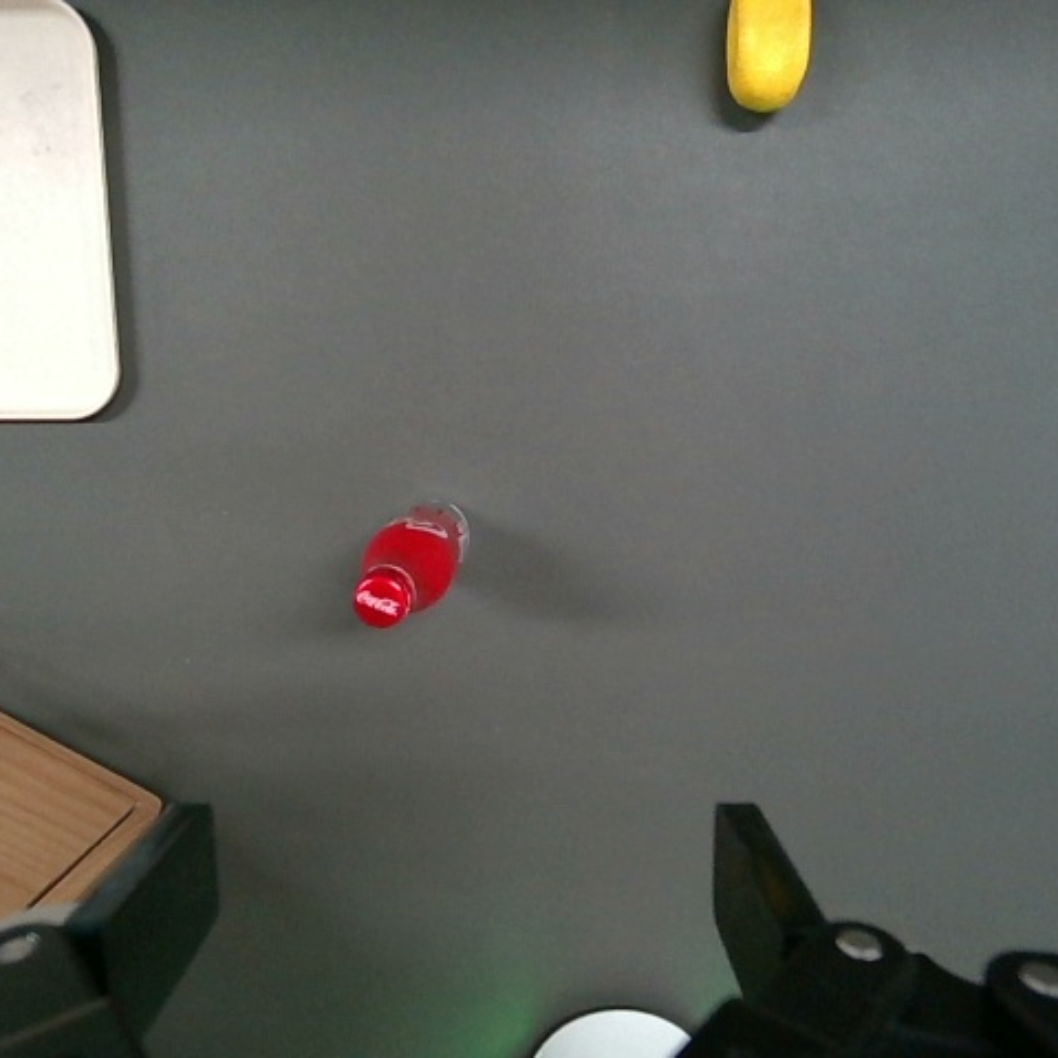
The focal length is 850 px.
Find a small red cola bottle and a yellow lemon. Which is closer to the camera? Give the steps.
Small red cola bottle: at (413, 560), depth ≈ 45.5 cm
Yellow lemon: at (770, 38), depth ≈ 50.3 cm
Depths: 45.5 < 50.3
Answer: small red cola bottle
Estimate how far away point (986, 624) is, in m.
0.611
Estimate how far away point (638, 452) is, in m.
0.596
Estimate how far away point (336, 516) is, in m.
0.607
